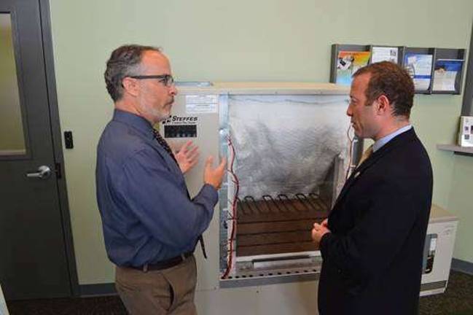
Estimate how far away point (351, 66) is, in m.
2.242
